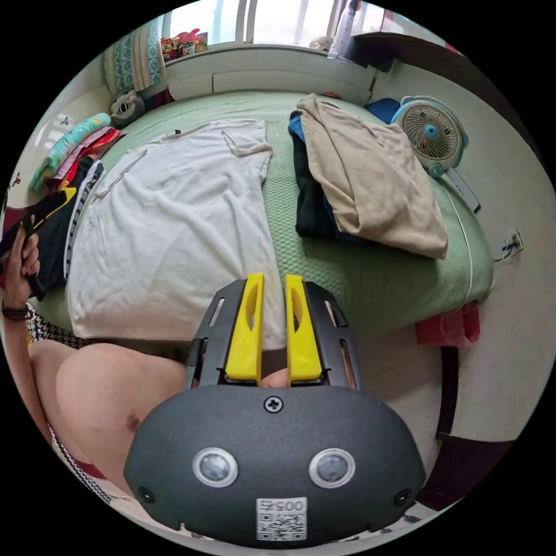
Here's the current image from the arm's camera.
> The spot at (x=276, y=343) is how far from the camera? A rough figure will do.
20 cm
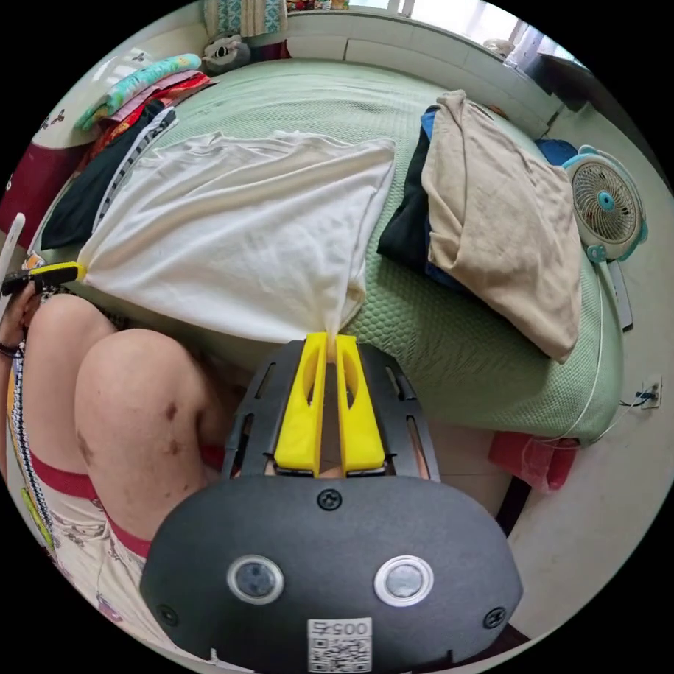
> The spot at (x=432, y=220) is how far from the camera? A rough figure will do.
16 cm
